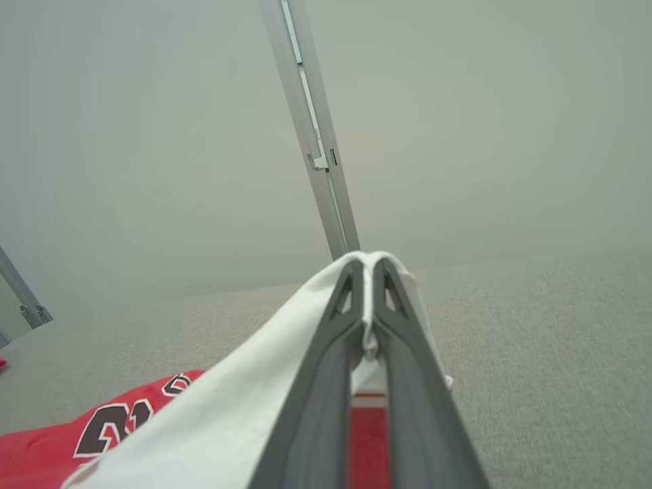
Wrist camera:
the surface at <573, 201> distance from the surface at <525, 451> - 61 centimeters.
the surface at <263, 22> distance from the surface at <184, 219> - 48 centimeters.
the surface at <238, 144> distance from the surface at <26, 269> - 82 centimeters.
